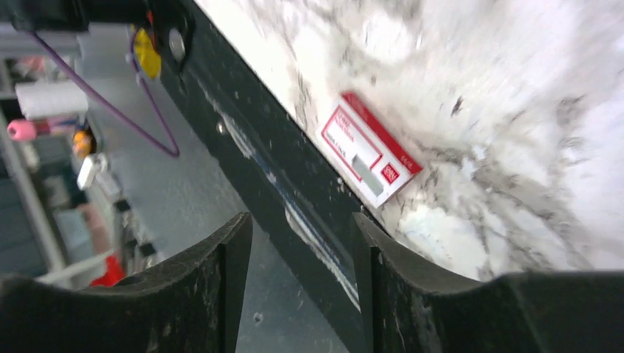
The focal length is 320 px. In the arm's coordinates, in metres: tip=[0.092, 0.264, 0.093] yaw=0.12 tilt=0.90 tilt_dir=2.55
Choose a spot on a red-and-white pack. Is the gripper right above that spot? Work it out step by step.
Red-and-white pack: at (358, 143)
Where the gripper would land: (381, 182)
Offset right in the image: about -0.018 m
Offset up in the image: about 0.021 m
Image right, in the arm's axes = (cos(yaw), sin(yaw)) = (cos(0.12), sin(0.12)) = (0.993, 0.120)
Image up, in the arm's axes = (-sin(yaw), cos(yaw)) = (-0.120, 0.993)
Move = offset right * image right + offset up * image up = -0.018 * (0.993, 0.120) + 0.021 * (-0.120, 0.993) = (-0.020, 0.019) m
New position = tip + move = (0.092, 0.264) + (-0.020, 0.019) = (0.072, 0.283) m
Length of the move = sqrt((-0.020)^2 + 0.019^2) = 0.028 m
Lined up (within 0.02 m)? 0.028 >= 0.02, so no
